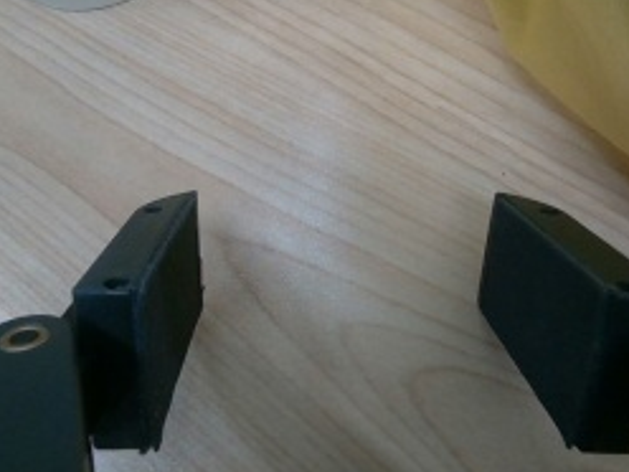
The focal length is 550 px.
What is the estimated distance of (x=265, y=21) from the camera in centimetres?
14.4

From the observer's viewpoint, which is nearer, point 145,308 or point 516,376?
point 145,308

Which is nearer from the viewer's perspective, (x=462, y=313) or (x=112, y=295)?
(x=112, y=295)

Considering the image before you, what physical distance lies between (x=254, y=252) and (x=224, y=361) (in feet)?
0.08

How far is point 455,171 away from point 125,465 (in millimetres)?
89

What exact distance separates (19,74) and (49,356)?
0.355 ft

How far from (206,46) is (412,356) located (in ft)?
0.30

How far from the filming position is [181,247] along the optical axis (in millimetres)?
83

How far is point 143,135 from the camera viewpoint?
5.12 inches

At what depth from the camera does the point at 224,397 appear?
4.09 inches

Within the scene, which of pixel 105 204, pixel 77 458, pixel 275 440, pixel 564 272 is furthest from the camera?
pixel 105 204

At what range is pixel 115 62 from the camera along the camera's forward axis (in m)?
0.14

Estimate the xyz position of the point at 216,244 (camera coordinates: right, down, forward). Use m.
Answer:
(-0.021, 0.002, 0.117)

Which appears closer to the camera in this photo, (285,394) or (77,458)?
(77,458)

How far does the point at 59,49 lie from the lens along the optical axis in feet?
0.47

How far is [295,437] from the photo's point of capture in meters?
0.10

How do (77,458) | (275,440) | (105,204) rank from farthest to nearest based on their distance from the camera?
(105,204), (275,440), (77,458)

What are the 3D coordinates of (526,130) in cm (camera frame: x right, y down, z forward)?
(4.8, -2.4, 12.7)

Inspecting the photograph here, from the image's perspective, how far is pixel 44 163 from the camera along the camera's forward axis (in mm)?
128

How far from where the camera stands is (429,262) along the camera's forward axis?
0.374ft

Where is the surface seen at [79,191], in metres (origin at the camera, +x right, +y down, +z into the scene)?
(-0.054, -0.010, 0.124)

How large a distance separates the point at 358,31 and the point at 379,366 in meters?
0.09

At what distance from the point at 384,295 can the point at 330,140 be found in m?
0.04
